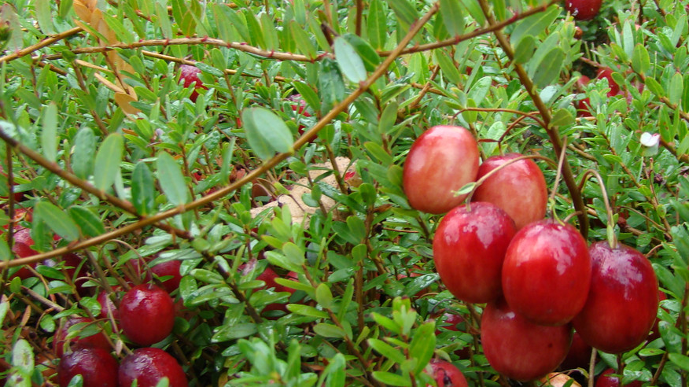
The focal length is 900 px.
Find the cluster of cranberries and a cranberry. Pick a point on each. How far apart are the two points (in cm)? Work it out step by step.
Cluster of cranberries: at (525, 259), depth ≈ 14.5 cm
Cranberry: at (618, 299), depth ≈ 15.1 cm
Offset across the image ≈ 1.8 cm
Depth offset = 15.1 - 14.5 = 0.6 cm
Total distance = sqrt(offset across the image^2 + depth offset^2) = sqrt(1.8^2 + 0.6^2) = 1.9 cm
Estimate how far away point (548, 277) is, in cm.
14.4
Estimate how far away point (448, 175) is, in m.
0.161
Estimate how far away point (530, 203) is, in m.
0.165
